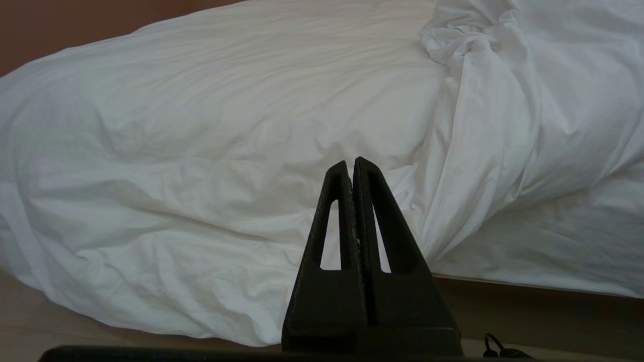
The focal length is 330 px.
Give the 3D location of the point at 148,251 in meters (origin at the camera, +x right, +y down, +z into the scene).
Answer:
(-0.287, 0.111, 0.529)

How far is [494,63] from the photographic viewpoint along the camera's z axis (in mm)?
445

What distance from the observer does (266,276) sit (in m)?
0.47

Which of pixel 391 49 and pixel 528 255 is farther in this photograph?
pixel 391 49

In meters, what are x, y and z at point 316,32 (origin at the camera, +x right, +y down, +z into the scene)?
(-0.021, -0.418, 0.895)

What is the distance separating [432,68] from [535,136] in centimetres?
26.9

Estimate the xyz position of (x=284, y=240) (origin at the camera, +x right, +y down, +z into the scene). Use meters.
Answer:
(-0.060, 0.087, 0.504)

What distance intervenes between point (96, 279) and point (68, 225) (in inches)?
4.17

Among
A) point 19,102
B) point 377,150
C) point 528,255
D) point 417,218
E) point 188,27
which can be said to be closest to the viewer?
point 417,218

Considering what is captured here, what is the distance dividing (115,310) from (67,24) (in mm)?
1682

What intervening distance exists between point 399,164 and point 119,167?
1.470 feet

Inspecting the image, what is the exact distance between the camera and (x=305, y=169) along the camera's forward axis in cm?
48.5

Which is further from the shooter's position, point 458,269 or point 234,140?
point 458,269

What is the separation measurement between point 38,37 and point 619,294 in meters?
2.13

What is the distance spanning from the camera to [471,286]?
0.57 m

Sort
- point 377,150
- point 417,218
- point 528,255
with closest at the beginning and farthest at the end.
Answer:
point 417,218 < point 377,150 < point 528,255

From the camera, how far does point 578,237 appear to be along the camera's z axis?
48.2 centimetres

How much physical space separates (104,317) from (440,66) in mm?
745

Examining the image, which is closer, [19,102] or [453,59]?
[453,59]

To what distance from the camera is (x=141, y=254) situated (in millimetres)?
531

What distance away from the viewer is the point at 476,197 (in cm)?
37.2

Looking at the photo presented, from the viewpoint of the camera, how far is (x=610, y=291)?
0.52 metres

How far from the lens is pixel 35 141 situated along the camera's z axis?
1.832 feet
